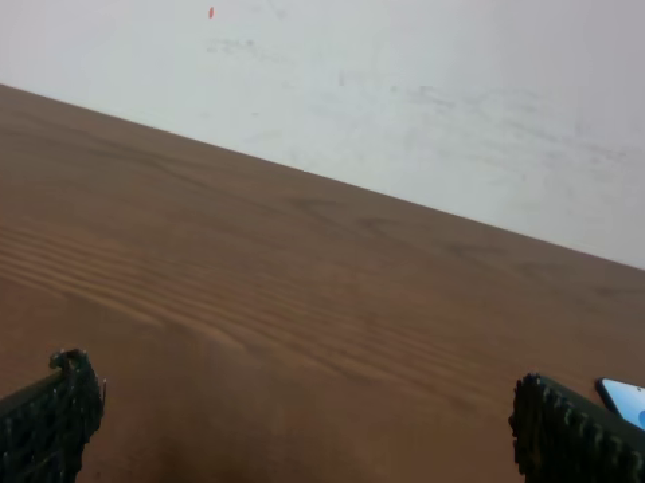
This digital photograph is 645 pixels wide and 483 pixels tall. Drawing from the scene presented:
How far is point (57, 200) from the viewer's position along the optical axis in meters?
0.402

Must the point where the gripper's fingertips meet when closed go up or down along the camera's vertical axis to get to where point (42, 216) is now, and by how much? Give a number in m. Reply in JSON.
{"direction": "up", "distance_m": 0.056}

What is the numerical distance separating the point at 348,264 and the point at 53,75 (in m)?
0.477

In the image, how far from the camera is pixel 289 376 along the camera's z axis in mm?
308

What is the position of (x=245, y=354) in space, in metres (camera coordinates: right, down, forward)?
(-0.056, 0.082, 0.312)

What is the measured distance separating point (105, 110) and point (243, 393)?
0.481 meters

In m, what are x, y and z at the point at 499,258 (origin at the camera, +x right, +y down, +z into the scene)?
(0.219, 0.021, 0.551)

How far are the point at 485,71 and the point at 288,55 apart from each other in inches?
9.43

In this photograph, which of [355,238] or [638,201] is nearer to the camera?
[355,238]

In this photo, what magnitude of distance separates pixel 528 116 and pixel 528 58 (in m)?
0.069

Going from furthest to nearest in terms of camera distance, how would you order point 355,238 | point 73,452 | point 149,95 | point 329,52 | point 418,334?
1. point 149,95
2. point 329,52
3. point 355,238
4. point 418,334
5. point 73,452

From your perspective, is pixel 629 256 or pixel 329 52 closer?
pixel 329 52

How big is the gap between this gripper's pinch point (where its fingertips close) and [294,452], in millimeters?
191

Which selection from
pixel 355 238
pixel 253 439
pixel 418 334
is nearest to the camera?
pixel 253 439

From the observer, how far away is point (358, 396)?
0.310m

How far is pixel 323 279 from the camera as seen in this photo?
1.361ft

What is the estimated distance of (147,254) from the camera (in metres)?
0.374

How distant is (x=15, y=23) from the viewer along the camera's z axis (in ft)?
1.774

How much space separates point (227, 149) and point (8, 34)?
0.316 m

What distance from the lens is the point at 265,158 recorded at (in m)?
0.605

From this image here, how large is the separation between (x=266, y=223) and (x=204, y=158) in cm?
15.3

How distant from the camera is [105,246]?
0.367 meters

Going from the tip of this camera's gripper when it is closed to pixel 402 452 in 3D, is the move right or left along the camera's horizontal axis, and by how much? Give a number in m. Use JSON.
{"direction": "right", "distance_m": 0.056}

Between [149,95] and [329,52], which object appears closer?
[329,52]

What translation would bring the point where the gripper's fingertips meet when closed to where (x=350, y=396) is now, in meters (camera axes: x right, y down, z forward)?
(0.023, 0.075, 0.213)

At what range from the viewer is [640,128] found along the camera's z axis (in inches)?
21.51

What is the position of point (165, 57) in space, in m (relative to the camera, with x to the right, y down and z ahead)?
(-0.200, -0.236, 0.548)
